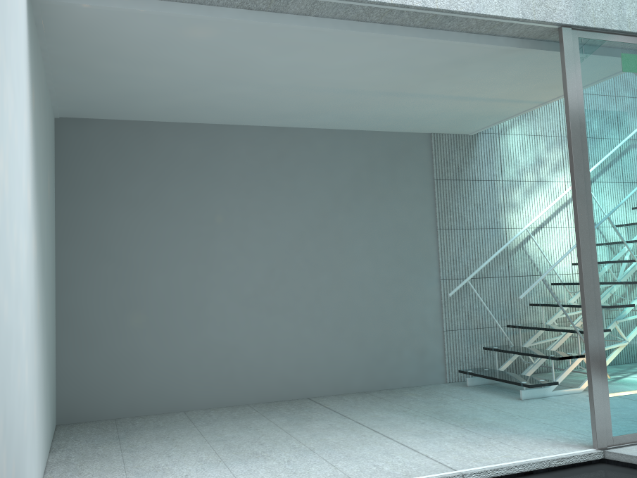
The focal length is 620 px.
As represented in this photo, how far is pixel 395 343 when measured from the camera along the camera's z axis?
4.83m

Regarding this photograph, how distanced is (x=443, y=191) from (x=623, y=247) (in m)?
2.07

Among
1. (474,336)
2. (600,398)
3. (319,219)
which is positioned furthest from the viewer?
(474,336)

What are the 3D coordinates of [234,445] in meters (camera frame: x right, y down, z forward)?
(-0.44, 1.08, 3.30)

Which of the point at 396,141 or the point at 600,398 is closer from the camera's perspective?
the point at 600,398

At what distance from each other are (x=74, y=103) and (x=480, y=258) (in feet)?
10.8

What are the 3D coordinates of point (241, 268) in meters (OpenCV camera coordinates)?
(-0.55, 0.21, 4.46)

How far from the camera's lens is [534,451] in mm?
2967

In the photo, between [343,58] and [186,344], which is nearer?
[343,58]

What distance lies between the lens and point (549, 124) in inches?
216

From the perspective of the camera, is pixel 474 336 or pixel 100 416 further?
pixel 474 336

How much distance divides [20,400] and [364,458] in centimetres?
161

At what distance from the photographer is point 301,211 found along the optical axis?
4.65 meters

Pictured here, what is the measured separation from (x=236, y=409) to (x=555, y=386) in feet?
7.09

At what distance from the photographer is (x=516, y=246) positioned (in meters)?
5.28

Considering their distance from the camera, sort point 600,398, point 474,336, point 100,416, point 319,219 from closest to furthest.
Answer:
1. point 600,398
2. point 100,416
3. point 319,219
4. point 474,336

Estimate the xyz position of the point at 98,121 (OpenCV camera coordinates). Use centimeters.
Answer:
(-149, -80, 420)

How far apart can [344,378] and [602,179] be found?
7.80 ft

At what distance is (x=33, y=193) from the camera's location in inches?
98.0

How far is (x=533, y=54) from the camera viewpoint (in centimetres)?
336

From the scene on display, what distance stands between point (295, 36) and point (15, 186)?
5.11 feet

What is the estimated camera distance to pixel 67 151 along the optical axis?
412cm

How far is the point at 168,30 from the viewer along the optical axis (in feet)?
9.20
